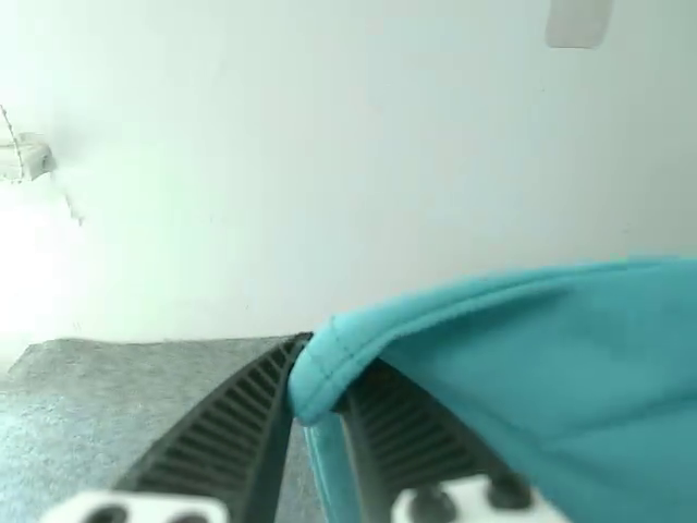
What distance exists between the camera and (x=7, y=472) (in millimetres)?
490

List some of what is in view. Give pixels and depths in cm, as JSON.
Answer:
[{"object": "teal shirt", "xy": [523, 349], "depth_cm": 14.7}, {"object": "grey tabletop", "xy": [76, 381], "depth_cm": 59.3}, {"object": "pale wall", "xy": [328, 163], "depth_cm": 52.7}]

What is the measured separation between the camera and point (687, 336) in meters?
0.148

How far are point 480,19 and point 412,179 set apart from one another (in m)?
0.165

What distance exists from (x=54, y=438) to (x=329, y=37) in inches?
19.63

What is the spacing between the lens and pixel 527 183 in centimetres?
54.5

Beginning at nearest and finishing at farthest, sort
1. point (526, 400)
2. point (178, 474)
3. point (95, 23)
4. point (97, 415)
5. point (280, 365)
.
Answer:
point (178, 474)
point (280, 365)
point (526, 400)
point (95, 23)
point (97, 415)

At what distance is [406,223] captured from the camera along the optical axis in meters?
0.568

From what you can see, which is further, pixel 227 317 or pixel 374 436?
pixel 227 317

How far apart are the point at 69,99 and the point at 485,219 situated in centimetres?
45.3

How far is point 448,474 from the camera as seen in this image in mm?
83

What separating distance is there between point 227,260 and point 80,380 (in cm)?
22.9

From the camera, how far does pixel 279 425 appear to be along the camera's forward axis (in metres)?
0.102

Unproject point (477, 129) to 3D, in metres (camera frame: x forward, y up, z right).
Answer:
(0.512, 0.139, 0.136)

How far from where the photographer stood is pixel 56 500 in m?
0.461

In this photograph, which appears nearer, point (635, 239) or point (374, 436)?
point (374, 436)

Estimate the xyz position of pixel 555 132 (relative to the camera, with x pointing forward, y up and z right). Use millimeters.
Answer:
(516, 137, 219)

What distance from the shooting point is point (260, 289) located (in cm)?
61.1
